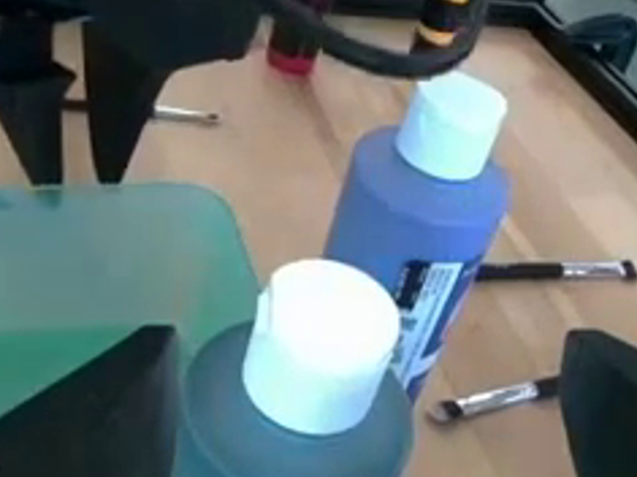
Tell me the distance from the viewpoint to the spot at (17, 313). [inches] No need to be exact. 14 in.
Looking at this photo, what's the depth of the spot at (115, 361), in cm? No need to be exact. 9 cm.
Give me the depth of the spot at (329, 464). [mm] 159 mm.
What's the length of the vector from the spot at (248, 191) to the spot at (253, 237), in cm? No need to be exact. 4 cm.
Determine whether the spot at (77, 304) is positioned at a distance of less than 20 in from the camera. Yes.
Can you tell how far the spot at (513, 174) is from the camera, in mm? 541 mm.
